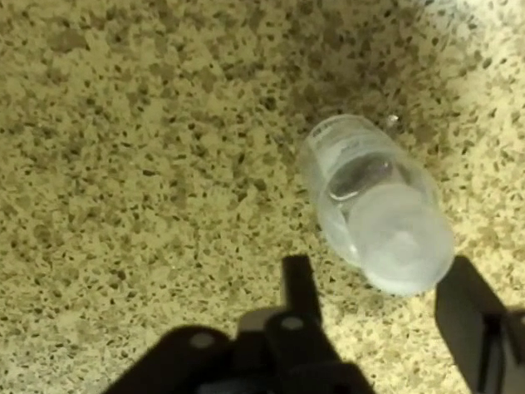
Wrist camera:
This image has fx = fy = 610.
1. What's the frosted whitish cap's width in cm?
2.2cm
